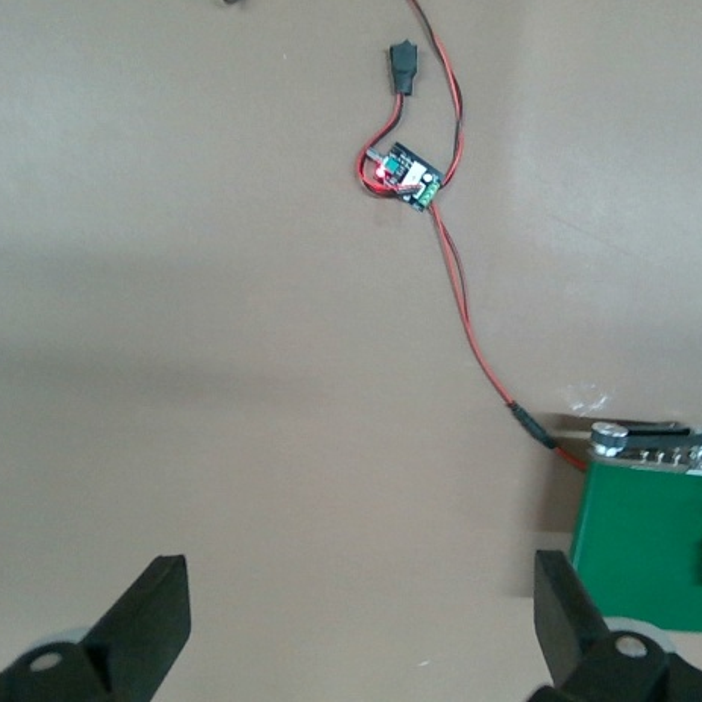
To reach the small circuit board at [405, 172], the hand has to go right.
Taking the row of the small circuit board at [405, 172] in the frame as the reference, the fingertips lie below it.
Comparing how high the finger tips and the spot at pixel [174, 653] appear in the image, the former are higher.
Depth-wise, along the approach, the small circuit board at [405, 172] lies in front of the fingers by 328 mm.
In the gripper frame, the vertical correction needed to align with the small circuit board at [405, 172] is 174 mm up.
